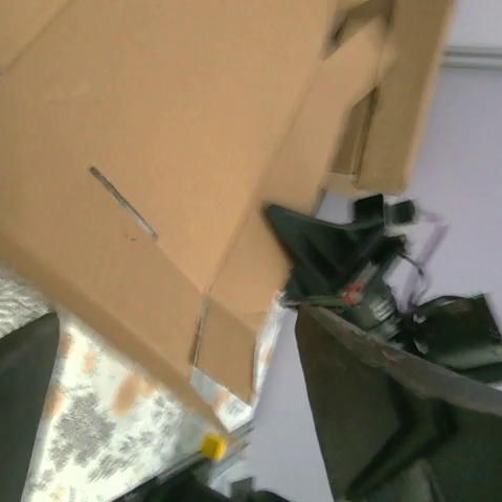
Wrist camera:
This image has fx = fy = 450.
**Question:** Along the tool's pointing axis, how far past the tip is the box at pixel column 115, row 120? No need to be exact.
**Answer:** 13 centimeters from the fingertips.

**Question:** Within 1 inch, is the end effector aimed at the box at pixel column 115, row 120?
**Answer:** no

